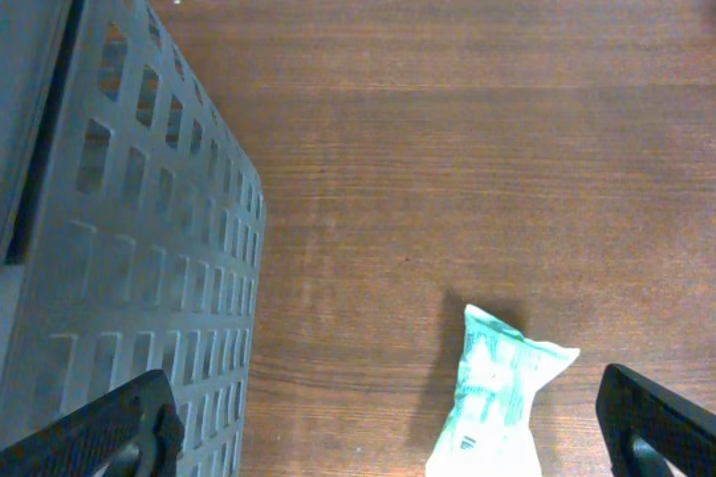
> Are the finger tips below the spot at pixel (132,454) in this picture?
no
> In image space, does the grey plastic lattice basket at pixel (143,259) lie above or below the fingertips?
above
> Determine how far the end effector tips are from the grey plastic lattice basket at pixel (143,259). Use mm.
133 mm
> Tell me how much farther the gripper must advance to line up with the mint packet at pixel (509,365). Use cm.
16.7 cm
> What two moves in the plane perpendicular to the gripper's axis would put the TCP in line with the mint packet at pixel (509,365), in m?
right by 0.087 m, then down by 0.144 m
